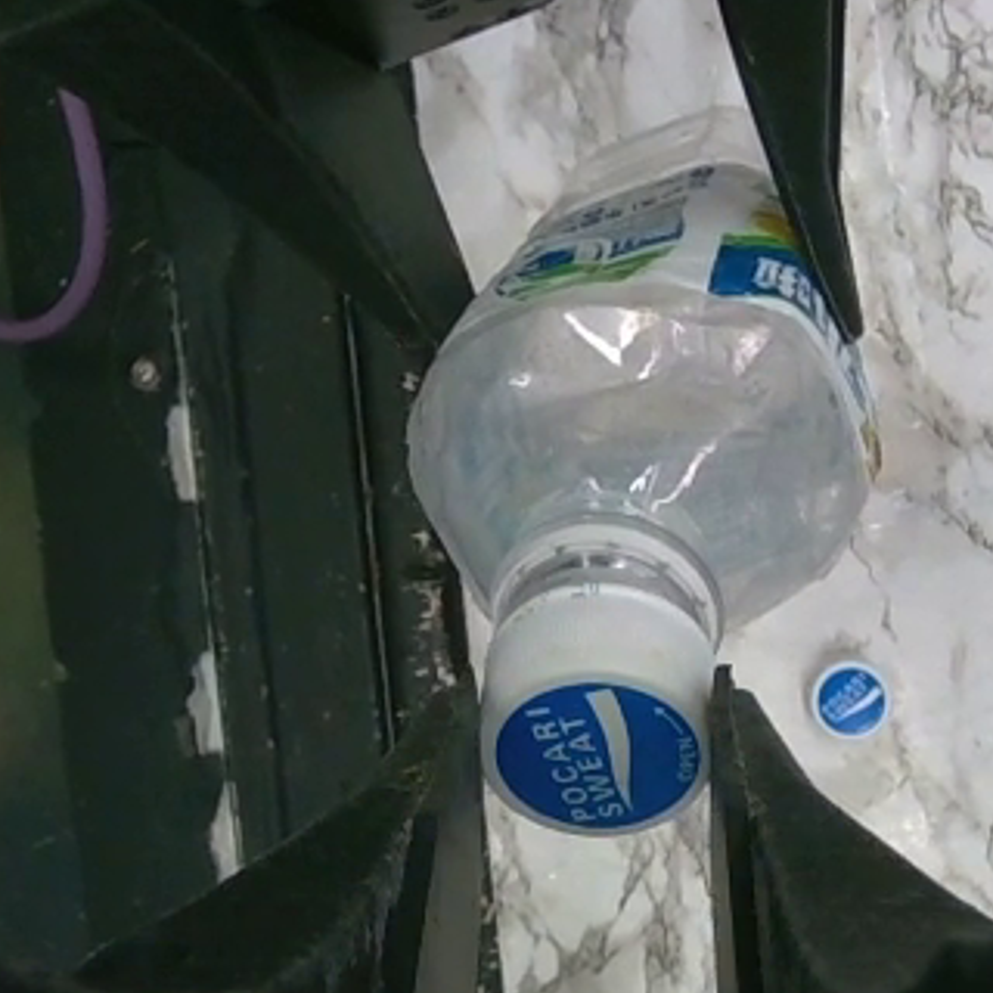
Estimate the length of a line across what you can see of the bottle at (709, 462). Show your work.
Physical size: about 7.2 cm
Opposite edges: (438, 530), (871, 422)
Size in pixels = sqrt((871 - 438)^2 + (530 - 422)^2) = 446 px
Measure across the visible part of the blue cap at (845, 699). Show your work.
Physical size: about 2.8 cm
Opposite edges: (811, 699), (889, 699)
Size in pixels = 889 - 811 = 78 px
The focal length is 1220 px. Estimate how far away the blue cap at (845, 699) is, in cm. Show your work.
Depth = focal length * physical size / size in pixels = 1220 * 2.8 / 78 = 43.8 cm
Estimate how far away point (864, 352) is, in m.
0.453
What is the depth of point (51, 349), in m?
0.460
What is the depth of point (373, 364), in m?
0.461
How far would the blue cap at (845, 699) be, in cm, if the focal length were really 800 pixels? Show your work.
Depth = focal length * physical size / size in pixels = 800 * 2.8 / 78 = 28.7 cm
